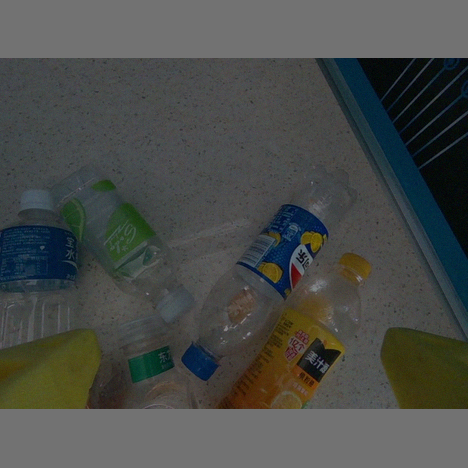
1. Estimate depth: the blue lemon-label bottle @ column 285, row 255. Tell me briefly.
25.0 cm or so.
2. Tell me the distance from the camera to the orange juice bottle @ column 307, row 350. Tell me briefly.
Around 22.8 cm.
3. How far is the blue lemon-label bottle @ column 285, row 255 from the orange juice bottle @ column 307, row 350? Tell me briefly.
Roughly 7.9 cm in a straight line.
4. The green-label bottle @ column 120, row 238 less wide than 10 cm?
yes
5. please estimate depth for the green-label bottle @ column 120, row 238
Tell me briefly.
Roughly 24.2 cm.
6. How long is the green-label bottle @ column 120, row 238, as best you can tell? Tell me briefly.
It's about 16.1 cm long.
